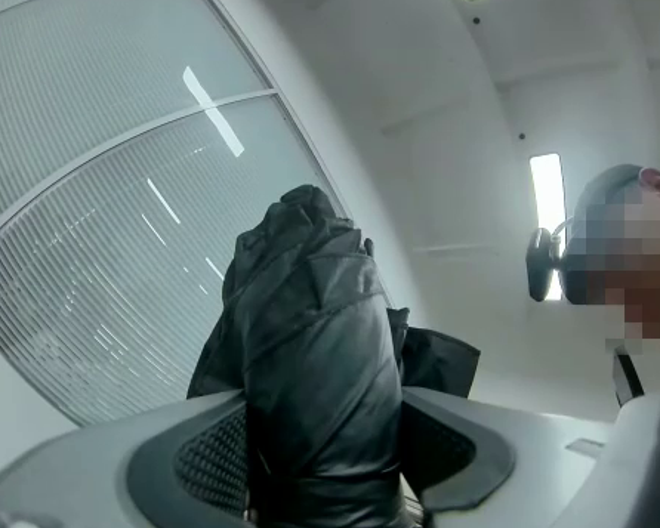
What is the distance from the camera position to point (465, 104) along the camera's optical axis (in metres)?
1.511

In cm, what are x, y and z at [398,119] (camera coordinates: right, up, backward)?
(63.0, 134.2, -184.4)

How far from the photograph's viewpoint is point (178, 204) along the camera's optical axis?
2.399 ft

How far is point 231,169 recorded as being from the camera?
0.902 metres

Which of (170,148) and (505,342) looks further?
(505,342)

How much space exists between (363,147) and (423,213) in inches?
37.84

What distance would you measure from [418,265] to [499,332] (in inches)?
57.99

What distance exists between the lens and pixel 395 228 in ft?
6.651

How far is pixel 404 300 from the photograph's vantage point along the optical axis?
2063mm

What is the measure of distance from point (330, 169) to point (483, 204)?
1.518 metres

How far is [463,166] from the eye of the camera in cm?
180.7

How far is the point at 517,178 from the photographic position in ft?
5.214

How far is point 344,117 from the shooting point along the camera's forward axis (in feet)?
5.171

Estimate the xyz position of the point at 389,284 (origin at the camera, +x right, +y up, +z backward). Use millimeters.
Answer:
(509, -172, -1855)

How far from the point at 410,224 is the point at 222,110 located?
187.6 cm

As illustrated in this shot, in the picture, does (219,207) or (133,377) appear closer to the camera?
(133,377)

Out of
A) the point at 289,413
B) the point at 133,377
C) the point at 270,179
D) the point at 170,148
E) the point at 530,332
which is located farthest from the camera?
the point at 530,332

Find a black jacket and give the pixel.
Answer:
[312, 349]
